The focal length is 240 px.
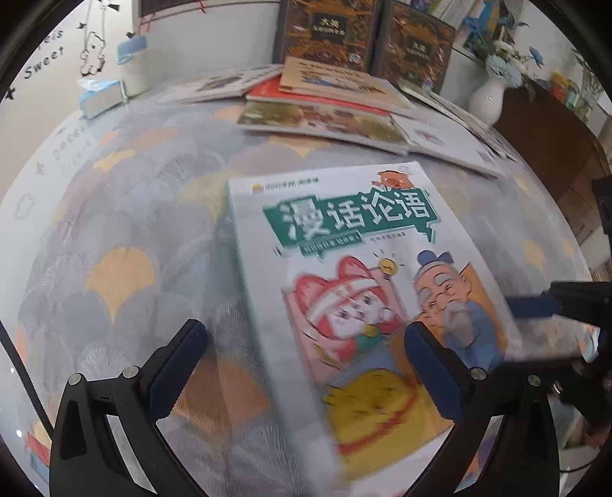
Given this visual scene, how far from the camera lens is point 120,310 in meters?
0.10

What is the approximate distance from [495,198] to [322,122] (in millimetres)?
233

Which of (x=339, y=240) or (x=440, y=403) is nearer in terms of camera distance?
(x=440, y=403)

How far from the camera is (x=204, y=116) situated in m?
0.22

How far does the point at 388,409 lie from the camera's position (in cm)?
9.7

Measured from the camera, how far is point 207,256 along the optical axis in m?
0.13

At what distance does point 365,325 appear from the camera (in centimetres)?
12.3

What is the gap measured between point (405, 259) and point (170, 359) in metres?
0.15

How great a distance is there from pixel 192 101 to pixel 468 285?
1.228 ft

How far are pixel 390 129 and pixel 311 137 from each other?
91mm

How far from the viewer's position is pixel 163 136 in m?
0.20

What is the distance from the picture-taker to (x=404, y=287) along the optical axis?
0.14 meters

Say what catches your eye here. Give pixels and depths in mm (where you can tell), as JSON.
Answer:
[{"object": "white vase", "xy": [488, 95]}, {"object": "wooden cabinet", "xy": [554, 152]}, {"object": "white picture book", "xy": [344, 267], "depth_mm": 140}, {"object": "tissue box", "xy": [101, 97]}, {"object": "patterned tablecloth", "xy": [134, 249], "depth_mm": 124}]

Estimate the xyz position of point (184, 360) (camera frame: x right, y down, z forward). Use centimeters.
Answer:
(-5.0, 4.4, 8.2)

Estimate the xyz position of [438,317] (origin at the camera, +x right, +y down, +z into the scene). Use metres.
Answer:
(0.085, 0.039, 0.128)

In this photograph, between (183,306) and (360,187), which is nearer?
(183,306)

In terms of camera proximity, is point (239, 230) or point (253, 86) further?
point (253, 86)

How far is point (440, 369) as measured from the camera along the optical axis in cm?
7.8
